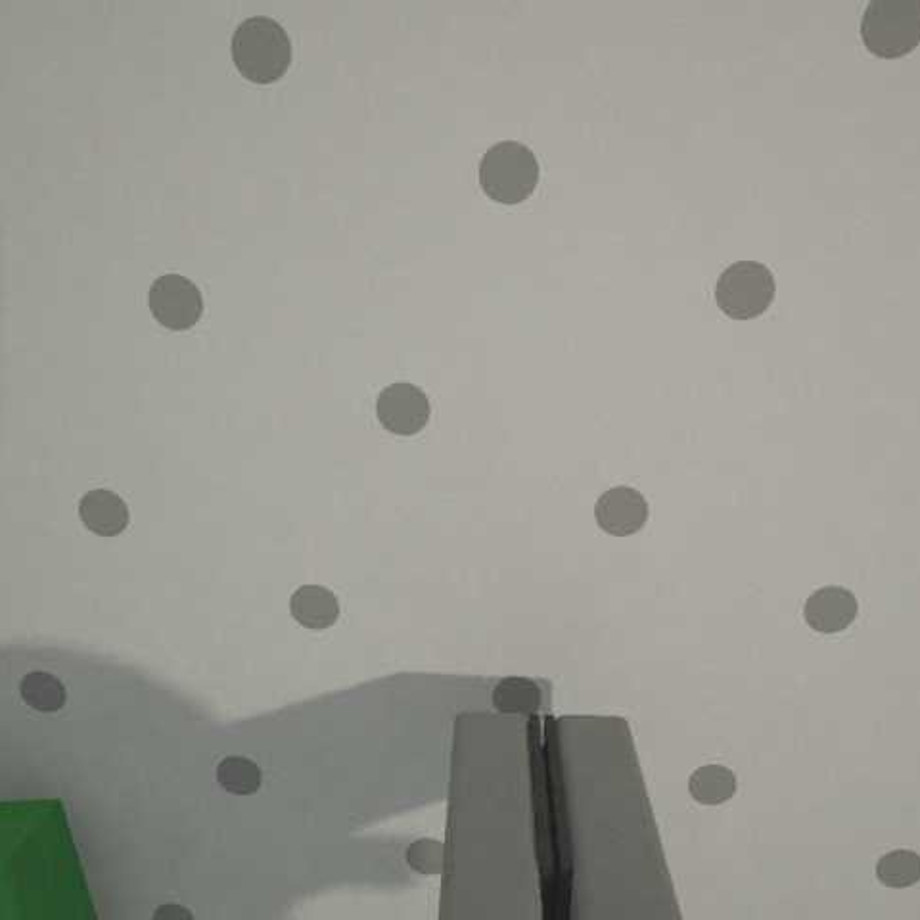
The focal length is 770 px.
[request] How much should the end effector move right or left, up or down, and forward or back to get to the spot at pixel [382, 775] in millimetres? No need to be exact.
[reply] Left 30 mm, down 18 mm and forward 20 mm.
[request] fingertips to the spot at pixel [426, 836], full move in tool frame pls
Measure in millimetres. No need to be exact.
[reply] Left 21 mm, down 33 mm and forward 20 mm.
